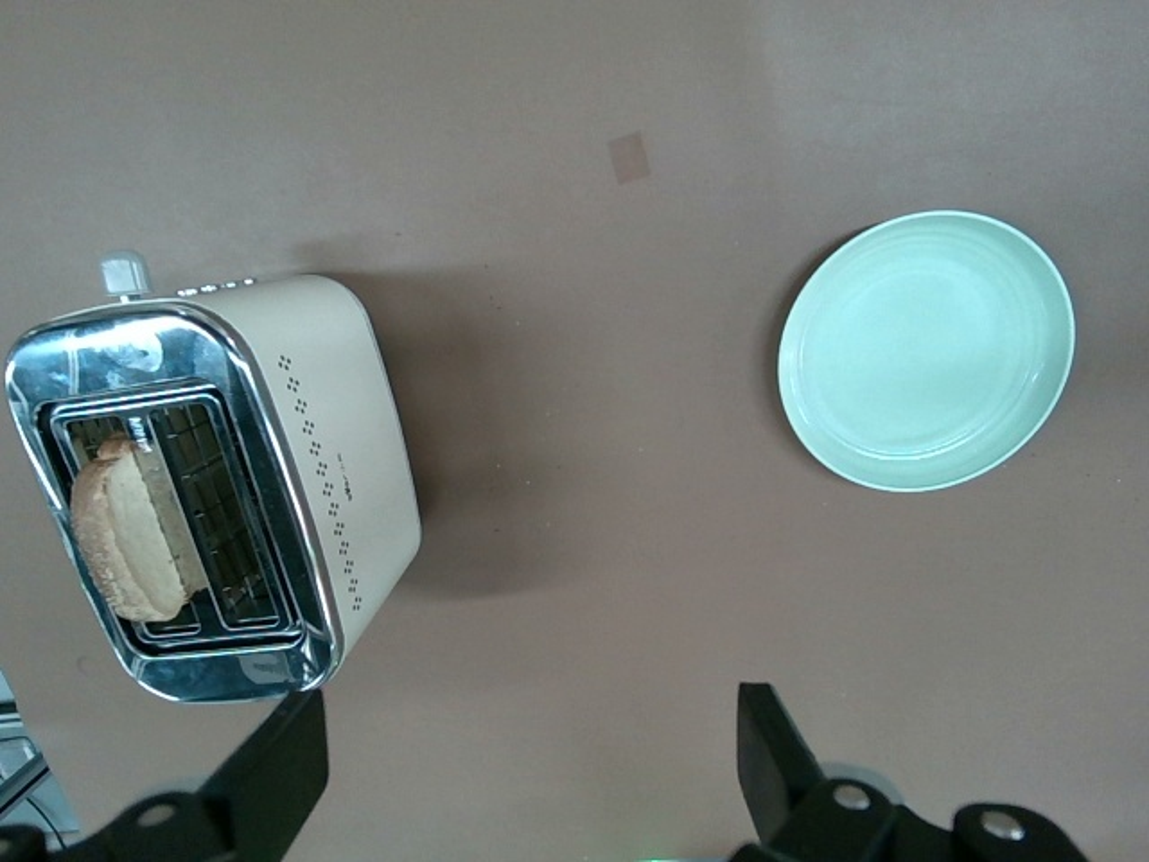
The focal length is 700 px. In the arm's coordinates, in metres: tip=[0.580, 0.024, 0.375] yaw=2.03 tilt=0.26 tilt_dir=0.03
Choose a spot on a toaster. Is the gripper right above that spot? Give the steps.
Toaster: at (342, 449)
Spot straight below the gripper: (621, 357)
Offset right in the image ≈ -0.171 m
Offset up in the image ≈ -0.034 m
Image right, in the arm's axes = (cos(yaw), sin(yaw)) = (cos(2.03), sin(2.03)) = (-0.443, 0.896)
Image up, in the arm's axes = (-sin(yaw), cos(yaw)) = (-0.896, -0.443)
Move = offset right × image right + offset up × image up = -0.171 × (-0.443, 0.896) + (-0.034) × (-0.896, -0.443) = (0.106, -0.138) m
Target = tip + move = (0.580, 0.024) + (0.106, -0.138) = (0.686, -0.114) m
Length of the move = √(0.106² + (-0.138)²) = 0.174 m
Lined up (within 0.02 m)? 0.174 ≥ 0.02, so no
